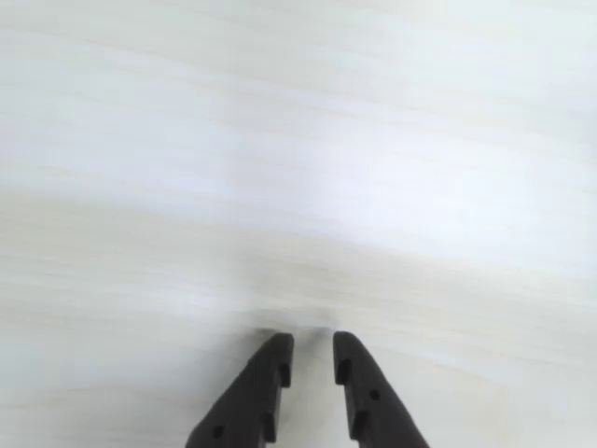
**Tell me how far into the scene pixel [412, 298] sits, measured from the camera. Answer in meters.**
0.123 m

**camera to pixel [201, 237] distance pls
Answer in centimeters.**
12.0 cm

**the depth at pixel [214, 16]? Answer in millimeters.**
121 mm

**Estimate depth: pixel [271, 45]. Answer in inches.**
4.8 in

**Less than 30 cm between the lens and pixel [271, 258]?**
yep

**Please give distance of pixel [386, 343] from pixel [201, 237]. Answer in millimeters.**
80 mm

